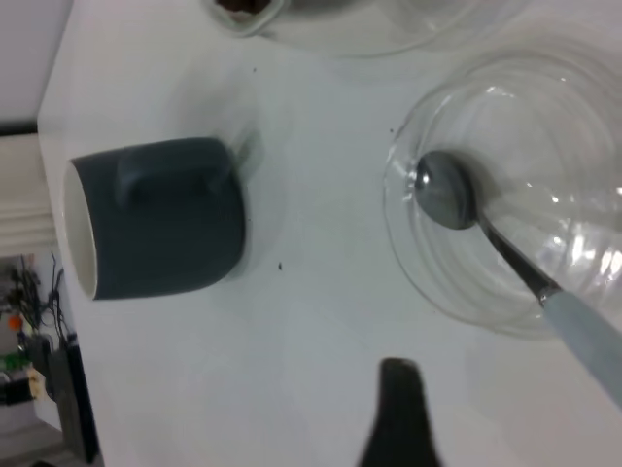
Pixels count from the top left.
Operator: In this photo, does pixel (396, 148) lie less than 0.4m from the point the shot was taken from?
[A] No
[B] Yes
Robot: [B]
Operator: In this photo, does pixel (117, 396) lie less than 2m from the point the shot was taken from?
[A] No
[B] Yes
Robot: [B]
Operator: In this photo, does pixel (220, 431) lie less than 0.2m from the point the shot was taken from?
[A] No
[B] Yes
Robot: [A]
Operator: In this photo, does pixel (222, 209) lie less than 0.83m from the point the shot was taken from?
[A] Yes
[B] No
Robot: [A]
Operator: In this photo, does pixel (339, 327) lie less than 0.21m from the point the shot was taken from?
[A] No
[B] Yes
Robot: [A]
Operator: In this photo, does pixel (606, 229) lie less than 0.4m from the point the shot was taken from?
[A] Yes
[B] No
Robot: [A]
